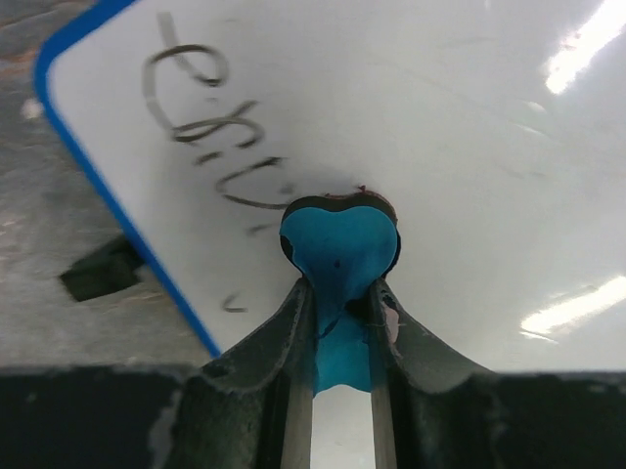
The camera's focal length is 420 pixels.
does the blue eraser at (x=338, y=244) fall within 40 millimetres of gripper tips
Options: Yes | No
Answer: Yes
